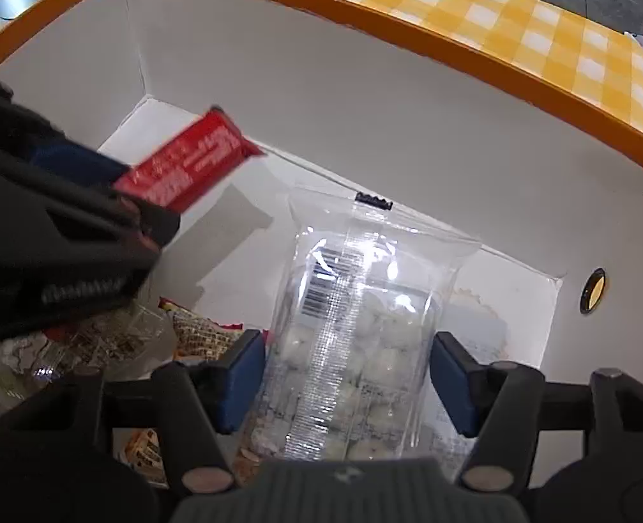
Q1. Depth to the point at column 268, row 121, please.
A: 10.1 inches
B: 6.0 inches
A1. A

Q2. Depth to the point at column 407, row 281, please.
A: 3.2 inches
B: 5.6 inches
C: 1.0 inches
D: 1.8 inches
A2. B

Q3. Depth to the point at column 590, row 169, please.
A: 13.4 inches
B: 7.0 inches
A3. B

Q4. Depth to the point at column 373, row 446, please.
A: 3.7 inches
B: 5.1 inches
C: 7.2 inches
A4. B

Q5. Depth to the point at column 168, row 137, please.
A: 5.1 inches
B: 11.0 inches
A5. B

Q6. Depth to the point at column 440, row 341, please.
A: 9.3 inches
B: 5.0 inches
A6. B

